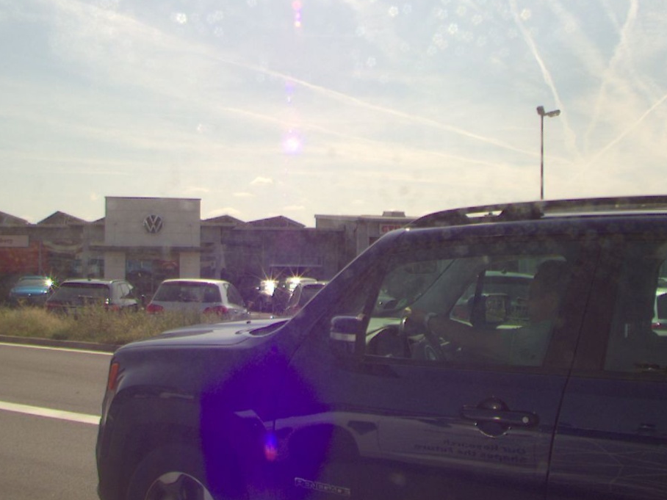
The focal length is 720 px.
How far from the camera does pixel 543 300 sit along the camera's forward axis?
277cm

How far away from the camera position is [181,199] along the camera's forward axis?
33.6 meters

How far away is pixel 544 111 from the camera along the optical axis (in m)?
38.5

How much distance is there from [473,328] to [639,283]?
69 cm

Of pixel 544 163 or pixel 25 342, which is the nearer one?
pixel 25 342

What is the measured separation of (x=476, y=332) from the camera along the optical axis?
2.84 meters

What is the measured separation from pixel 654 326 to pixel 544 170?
38271 mm

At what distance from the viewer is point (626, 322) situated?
7.80ft

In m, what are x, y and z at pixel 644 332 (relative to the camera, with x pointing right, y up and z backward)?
(0.98, -0.25, -2.38)

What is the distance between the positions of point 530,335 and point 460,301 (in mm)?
1293

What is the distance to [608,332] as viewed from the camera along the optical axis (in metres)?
2.39

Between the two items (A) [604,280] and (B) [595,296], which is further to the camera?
(B) [595,296]

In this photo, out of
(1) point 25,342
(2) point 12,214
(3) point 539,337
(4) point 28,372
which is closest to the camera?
(3) point 539,337

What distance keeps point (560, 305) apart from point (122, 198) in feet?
105

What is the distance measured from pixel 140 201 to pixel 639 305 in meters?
32.4

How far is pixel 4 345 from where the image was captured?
1162 centimetres

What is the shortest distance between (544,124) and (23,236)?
27.5 metres

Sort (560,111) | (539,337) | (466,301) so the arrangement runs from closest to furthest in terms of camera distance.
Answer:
(539,337), (466,301), (560,111)

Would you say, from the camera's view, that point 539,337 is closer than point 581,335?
No

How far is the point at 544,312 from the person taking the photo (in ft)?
9.26

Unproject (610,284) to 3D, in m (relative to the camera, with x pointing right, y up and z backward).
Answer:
(0.88, -0.11, -2.40)

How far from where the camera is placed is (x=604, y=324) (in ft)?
7.89

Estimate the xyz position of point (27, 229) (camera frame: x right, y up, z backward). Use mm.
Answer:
(-15425, 999, -35190)
